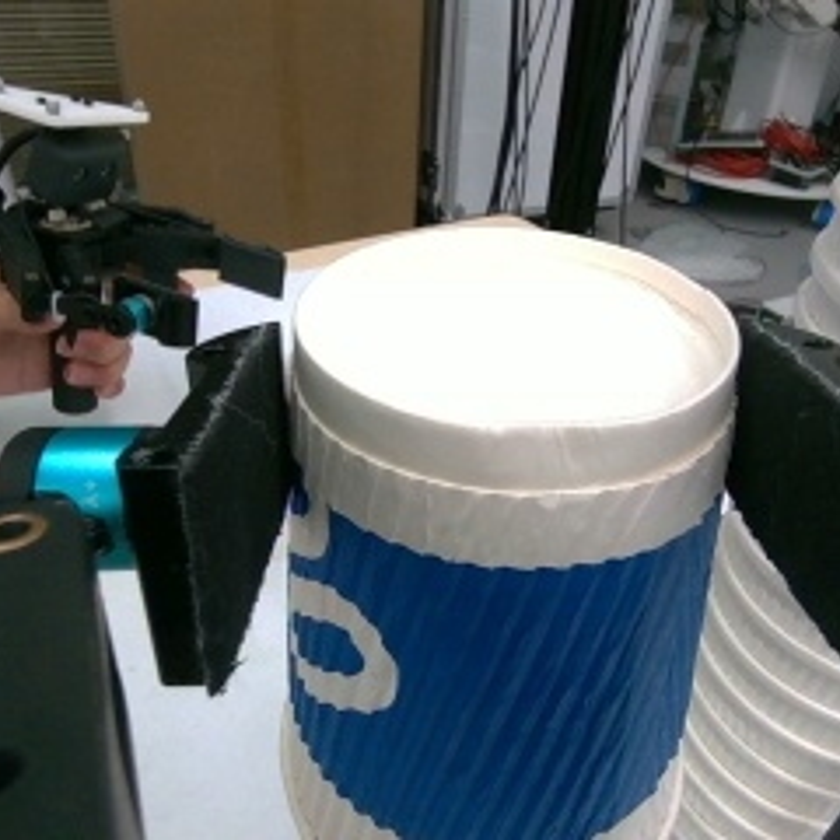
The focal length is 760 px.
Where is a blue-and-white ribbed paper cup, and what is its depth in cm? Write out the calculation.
Pixel: (516, 355)
Endpoints: (292, 530), (712, 543)
Size in the image = sqrt((712 - 292)^2 + (543 - 530)^2) = 420 px
Physical size ≈ 5.3 cm
Depth = focal length * physical size / size in the image = 760 * 5.3 / 420 = 9.6 cm
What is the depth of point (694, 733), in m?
0.22
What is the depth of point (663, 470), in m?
0.08
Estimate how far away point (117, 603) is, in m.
0.36
